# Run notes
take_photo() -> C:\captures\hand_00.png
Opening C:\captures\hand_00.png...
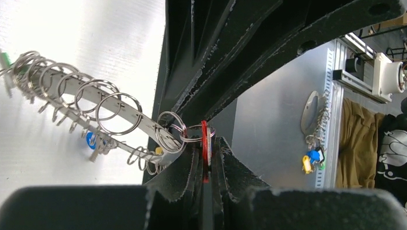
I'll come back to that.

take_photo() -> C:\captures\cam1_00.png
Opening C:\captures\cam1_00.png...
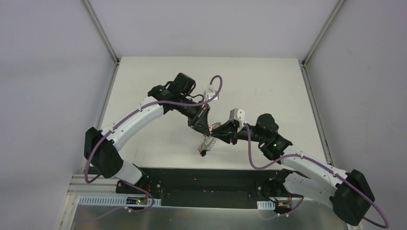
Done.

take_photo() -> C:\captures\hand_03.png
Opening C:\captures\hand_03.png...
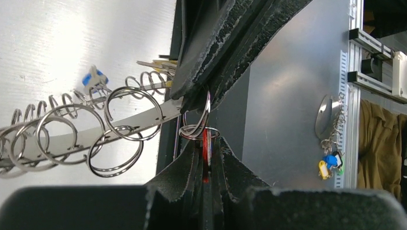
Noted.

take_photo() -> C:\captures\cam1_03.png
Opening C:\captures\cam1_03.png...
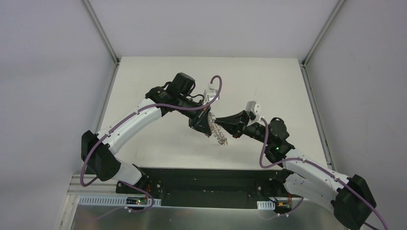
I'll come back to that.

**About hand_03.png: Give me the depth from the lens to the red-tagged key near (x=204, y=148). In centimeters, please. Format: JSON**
{"estimate_cm": 11.7}

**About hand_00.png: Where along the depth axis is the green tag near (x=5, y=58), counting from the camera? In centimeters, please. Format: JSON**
{"estimate_cm": 25.8}

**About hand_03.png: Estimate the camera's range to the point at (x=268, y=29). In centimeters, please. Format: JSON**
{"estimate_cm": 8.7}

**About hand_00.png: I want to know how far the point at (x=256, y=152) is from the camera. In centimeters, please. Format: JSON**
{"estimate_cm": 50.9}

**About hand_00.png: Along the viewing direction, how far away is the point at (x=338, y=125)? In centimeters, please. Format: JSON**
{"estimate_cm": 73.4}

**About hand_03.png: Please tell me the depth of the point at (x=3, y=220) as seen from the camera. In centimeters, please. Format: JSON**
{"estimate_cm": 3.2}

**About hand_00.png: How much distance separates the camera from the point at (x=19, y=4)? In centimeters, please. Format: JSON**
{"estimate_cm": 26.4}

